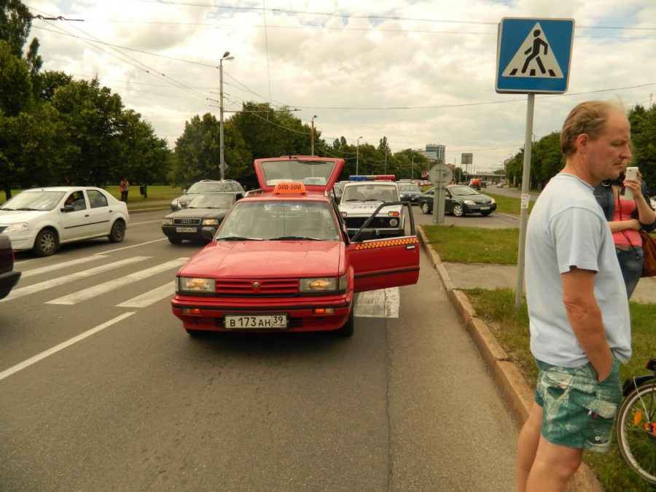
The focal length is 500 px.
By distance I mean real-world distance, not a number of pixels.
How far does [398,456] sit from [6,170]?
2495 cm

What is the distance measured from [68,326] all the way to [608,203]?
18.9 ft

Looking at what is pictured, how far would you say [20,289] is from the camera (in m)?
7.98

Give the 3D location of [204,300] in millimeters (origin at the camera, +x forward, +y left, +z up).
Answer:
(4730, 1164, -515)

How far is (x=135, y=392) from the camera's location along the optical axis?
13.2ft

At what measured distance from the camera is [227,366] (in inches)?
183

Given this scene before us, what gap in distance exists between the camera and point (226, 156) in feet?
160

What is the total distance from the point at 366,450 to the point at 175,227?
36.5 ft

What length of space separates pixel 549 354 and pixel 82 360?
430 centimetres

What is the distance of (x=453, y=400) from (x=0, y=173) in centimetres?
2468

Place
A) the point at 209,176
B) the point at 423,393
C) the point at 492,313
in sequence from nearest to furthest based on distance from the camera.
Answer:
the point at 423,393
the point at 492,313
the point at 209,176

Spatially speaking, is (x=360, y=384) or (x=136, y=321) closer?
(x=360, y=384)

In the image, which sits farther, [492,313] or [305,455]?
[492,313]

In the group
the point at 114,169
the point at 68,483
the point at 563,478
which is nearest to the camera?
the point at 563,478

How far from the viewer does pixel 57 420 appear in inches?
139

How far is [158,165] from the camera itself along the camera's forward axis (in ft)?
222

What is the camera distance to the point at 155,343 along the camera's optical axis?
5266 millimetres

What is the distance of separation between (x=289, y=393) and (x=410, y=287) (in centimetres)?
486

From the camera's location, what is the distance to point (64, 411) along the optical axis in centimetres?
367

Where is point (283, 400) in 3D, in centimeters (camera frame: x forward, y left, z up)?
(389, 35, -120)

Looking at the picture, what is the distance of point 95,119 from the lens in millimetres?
31531

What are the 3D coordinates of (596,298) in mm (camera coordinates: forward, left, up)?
(1861, -995, -194)

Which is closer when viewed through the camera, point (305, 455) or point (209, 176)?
point (305, 455)
